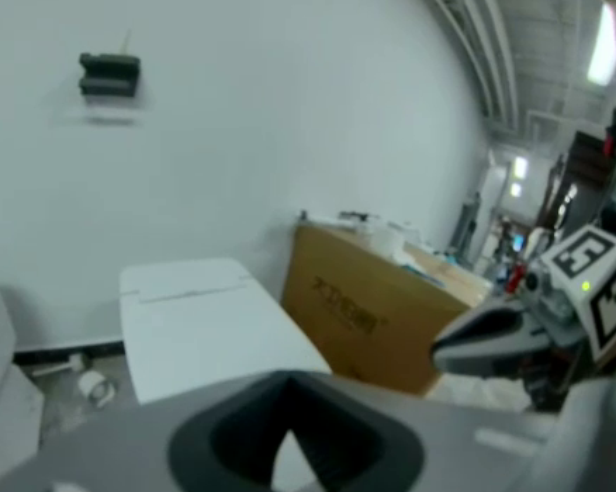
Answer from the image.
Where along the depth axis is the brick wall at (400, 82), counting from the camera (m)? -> I don't see any brick wall in this image.
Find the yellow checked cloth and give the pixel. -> I can't spot any yellow checked cloth.
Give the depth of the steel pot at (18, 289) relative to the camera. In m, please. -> I'd need a view that shows the steel pot, and this one doesn't.
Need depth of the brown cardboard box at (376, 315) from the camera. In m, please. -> 0.689 m
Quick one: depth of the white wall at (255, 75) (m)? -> 0.647 m
